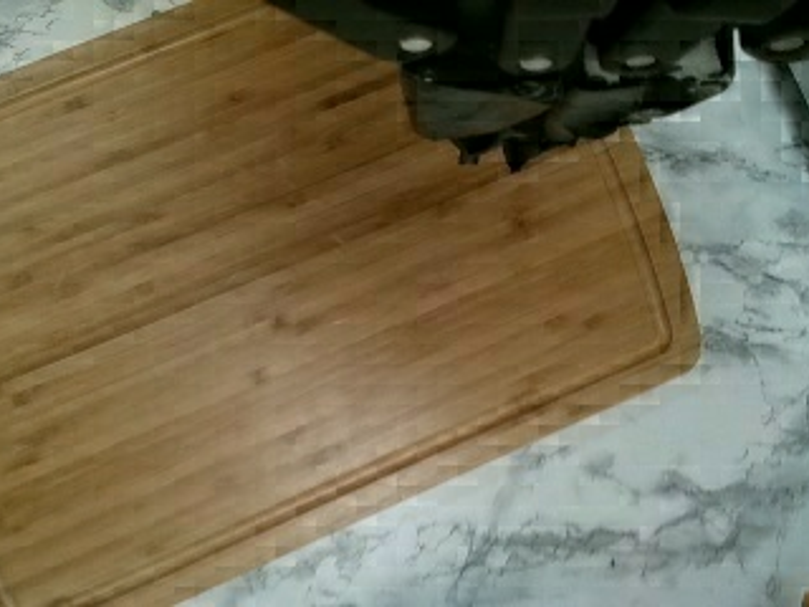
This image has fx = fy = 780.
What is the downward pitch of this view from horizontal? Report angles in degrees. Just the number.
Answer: 80
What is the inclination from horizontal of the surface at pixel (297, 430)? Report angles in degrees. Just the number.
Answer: 3
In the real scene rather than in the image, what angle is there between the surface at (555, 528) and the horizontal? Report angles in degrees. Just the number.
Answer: 0
